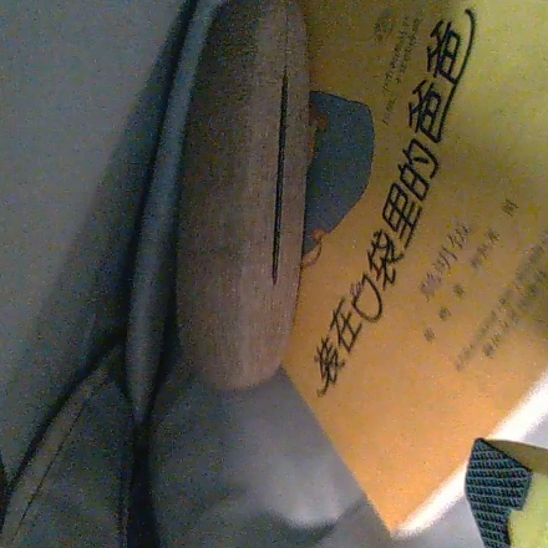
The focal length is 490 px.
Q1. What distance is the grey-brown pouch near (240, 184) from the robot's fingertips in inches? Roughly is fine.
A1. Approx. 4 inches

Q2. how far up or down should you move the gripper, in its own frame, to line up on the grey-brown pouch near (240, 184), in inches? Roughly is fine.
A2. 1 inch up

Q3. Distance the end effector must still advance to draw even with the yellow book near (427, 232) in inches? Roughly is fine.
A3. Approx. 3 inches

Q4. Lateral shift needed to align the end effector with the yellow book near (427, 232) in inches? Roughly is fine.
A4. 2 inches to the right

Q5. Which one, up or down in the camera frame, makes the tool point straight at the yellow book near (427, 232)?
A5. Up

